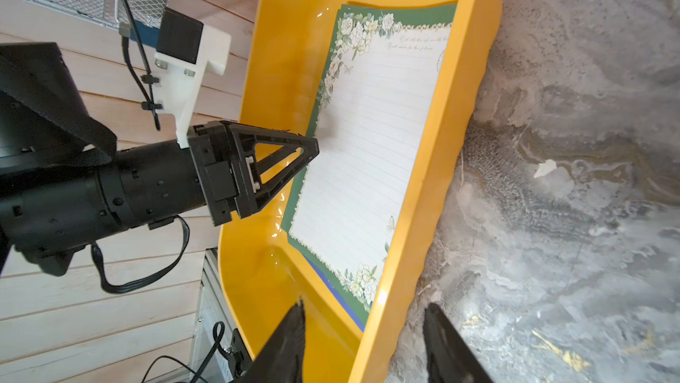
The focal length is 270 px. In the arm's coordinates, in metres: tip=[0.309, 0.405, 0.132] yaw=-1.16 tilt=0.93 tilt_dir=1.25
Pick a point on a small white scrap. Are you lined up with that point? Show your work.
Small white scrap: pixel (546, 168)
Where the gripper would land, going straight down: (488, 267)
Gap right in the picture ≈ 0.034 m
Gap up in the picture ≈ 0.059 m
Picture right, in the arm's axes = (cos(yaw), sin(yaw)) = (cos(-1.16), sin(-1.16)) = (0.399, -0.917)
Picture up, in the arm's axes = (-sin(yaw), cos(yaw)) = (0.917, 0.399)
Move = gap right × picture right + gap up × picture up = 0.034 × (0.399, -0.917) + 0.059 × (0.917, 0.399) = (0.068, -0.008) m
Target = tip + move = (0.309, 0.405) + (0.068, -0.008) = (0.377, 0.397) m
Length of the move = √(0.068² + (-0.008)²) = 0.068 m
Lined up (within 0.02 m)? 0.068 ≥ 0.02, so no
